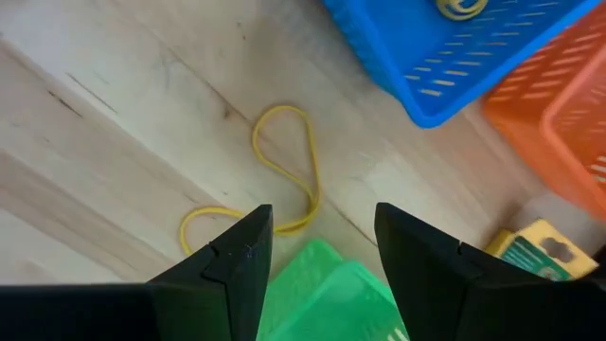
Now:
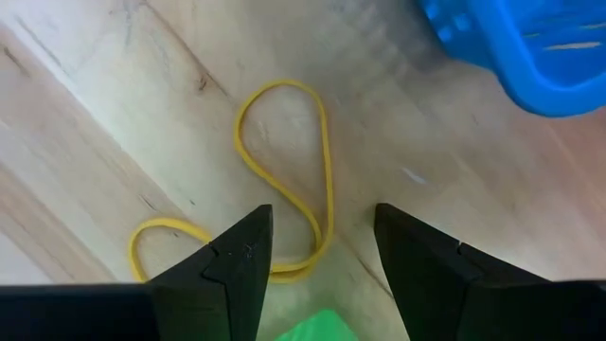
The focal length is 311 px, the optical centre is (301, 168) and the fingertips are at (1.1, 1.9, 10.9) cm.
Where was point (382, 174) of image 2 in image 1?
[346, 157]
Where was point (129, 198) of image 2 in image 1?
[176, 198]
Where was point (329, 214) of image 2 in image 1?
[319, 187]
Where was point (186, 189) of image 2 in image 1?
[219, 185]
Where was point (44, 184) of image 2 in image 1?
[103, 200]
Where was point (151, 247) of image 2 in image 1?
[194, 231]
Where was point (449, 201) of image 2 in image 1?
[384, 167]
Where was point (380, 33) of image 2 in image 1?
[329, 66]
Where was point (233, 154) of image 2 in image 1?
[252, 157]
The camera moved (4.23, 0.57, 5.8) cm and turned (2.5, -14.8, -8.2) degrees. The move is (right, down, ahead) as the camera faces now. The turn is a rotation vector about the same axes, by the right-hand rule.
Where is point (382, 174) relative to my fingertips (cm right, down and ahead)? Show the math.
Same point in image 1: (346, 157)
Lens distortion: small
Corrected for the turn = (346, 157) rotated by (-2.5, 14.8, 8.2) degrees = (433, 183)
Parallax in x = 433 - 382 = 51 px
Pixels from centre = 433 - 301 = 132 px
Depth = (focal length * move right - pixels from centre * move ahead) / parallax = (311 * 4.23 - 132 * 5.8) / 51 = (1315.53 - 765.6) / 51 = 549.93 / 51 = 10.8 cm
Right of the camera = (x - centre x) * depth / focal length = (382 - 301) * 10.8 / 311 = 2.8 cm
Down from the camera = (y - centre y) * depth / focal length = (174 - 168) * 10.8 / 311 = 0.2 cm
Offset = (right, down, depth) - fingertips = (2.8, 0.2, 10.8) - (1.1, 1.9, 10.9) = (1.7, -1.7, -0.1) cm
Between the fingers? maybe
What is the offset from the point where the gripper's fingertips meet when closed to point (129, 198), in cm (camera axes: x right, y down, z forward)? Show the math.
Same point in image 1: (176, 198)
Lens distortion: small
Corrected for the turn = (176, 198) rotated by (-2.5, 14.8, 8.2) degrees = (258, 198)
Parallax in x = 258 - 129 = 129 px
Pixels from centre = 258 - 301 = -43 px
Depth = (focal length * move right - pixels from centre * move ahead) / parallax = (311 * 4.23 - (-43) * 5.8) / 129 = (1315.53 - (-249.4)) / 129 = 1564.93 / 129 = 12.1 cm
Right of the camera = (x - centre x) * depth / focal length = (129 - 301) * 12.1 / 311 = -6.7 cm
Down from the camera = (y - centre y) * depth / focal length = (198 - 168) * 12.1 / 311 = 1.2 cm
Offset = (right, down, depth) - fingertips = (-6.7, 1.2, 12.1) - (1.1, 1.9, 10.9) = (-7.8, -0.7, 1.2) cm
Between the fingers? no
